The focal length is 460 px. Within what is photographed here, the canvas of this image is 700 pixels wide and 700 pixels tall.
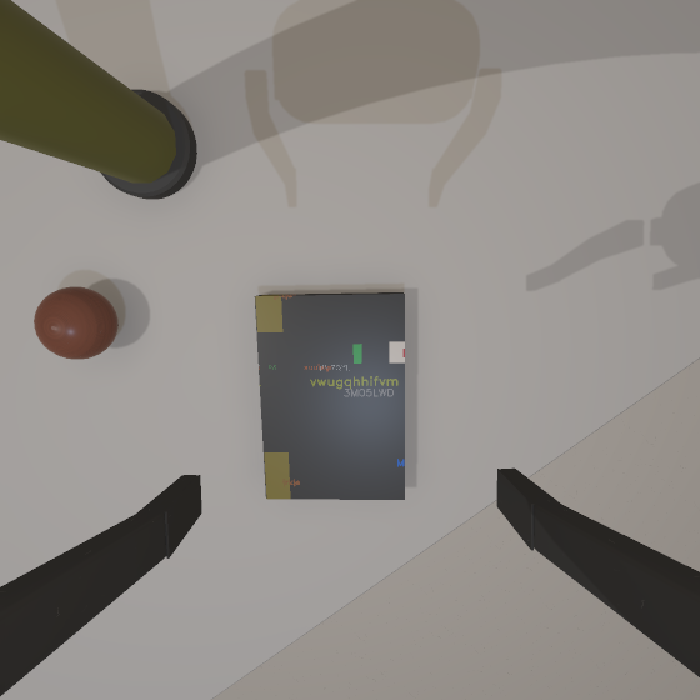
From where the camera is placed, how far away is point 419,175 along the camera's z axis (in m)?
0.42

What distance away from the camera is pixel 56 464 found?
1.601 ft

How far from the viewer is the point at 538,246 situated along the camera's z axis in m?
0.43

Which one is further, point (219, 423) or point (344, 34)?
point (219, 423)

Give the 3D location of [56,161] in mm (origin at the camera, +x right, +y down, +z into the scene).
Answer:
(-274, -176, 432)

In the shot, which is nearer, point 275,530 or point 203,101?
point 203,101

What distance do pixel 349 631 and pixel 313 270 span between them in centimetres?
116.4

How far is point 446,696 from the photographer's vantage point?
127.0 cm

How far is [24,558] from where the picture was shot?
51.0cm

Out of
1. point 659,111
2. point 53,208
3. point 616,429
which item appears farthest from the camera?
point 616,429

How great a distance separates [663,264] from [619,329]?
6.9 cm

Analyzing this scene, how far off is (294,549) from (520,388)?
0.29 metres

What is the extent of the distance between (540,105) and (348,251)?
210mm

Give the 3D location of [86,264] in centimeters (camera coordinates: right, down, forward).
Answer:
(-25.5, -8.3, 44.8)

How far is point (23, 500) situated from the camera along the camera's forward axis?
1.632 feet

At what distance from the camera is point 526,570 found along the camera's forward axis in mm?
1191

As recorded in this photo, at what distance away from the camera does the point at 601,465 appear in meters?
1.13
